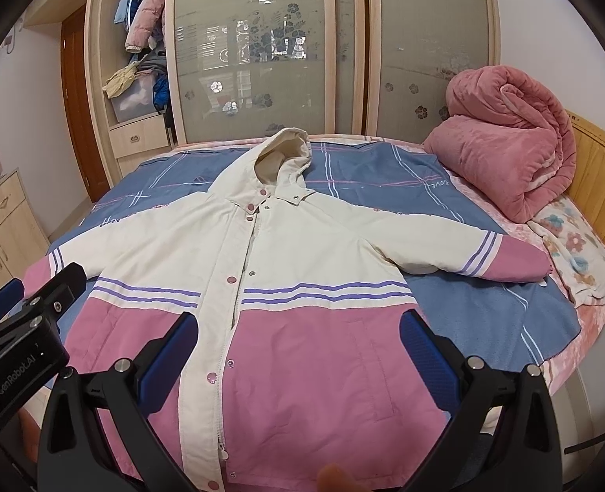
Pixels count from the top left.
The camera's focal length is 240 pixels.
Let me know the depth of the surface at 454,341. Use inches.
~11 in
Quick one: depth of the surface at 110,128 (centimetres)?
~102 cm
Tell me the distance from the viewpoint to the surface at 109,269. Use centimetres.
~33 cm
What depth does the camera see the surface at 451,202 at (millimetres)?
~612 mm
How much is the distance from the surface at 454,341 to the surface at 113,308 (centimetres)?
~53 cm
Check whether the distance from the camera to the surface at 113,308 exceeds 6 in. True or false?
True
